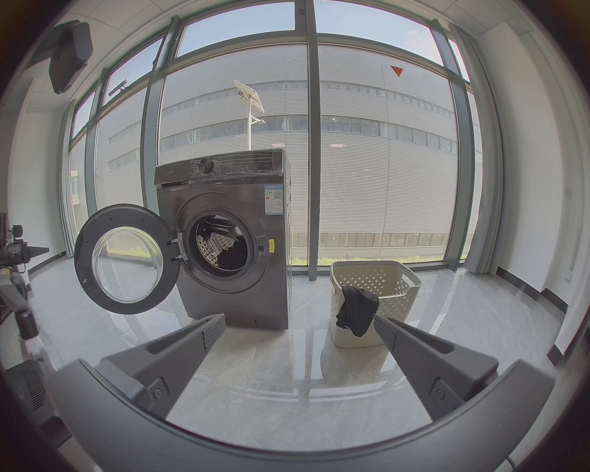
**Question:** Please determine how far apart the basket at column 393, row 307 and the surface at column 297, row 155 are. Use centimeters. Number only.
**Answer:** 109.9

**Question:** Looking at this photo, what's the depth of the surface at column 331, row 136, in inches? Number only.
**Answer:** 40.0

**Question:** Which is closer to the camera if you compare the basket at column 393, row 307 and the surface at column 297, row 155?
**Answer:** basket at column 393, row 307

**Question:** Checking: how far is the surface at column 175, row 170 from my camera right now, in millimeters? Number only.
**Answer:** 530

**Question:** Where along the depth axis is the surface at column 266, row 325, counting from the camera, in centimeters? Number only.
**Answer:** 73.4

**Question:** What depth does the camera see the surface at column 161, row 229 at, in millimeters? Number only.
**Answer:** 534

